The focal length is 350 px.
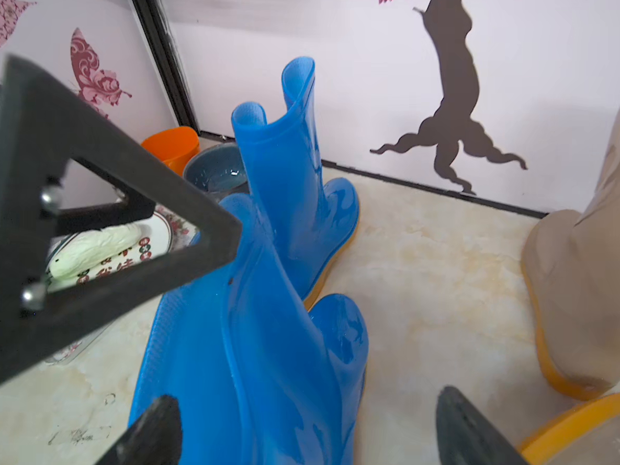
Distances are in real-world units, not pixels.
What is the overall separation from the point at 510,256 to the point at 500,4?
1.017 feet

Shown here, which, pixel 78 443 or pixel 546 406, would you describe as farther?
pixel 78 443

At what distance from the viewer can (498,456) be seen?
0.071 meters

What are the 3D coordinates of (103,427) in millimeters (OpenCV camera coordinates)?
(-232, 203, 406)

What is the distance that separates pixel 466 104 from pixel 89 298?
569 mm

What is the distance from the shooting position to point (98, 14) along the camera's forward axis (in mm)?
608

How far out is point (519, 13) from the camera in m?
0.434

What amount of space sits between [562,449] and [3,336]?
1.150ft

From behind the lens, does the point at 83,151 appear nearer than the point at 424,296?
Yes

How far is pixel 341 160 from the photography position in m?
0.705

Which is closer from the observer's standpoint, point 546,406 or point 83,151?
point 83,151

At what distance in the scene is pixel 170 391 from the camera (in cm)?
16.0

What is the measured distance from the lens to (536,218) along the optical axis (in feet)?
1.851

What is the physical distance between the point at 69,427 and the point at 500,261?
1.867 ft

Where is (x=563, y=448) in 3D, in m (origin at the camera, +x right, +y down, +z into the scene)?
(0.192, 0.151, 0.277)

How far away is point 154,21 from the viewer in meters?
0.678

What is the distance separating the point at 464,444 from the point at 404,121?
57.5 cm

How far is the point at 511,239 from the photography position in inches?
20.33

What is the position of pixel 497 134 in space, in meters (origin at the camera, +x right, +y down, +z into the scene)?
(0.291, -0.143, 0.539)

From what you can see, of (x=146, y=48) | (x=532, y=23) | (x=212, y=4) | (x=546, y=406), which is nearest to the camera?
(x=546, y=406)

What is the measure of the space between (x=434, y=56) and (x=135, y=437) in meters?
0.566

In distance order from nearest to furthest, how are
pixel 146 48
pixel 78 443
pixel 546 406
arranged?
pixel 546 406 → pixel 78 443 → pixel 146 48

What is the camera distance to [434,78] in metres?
0.532
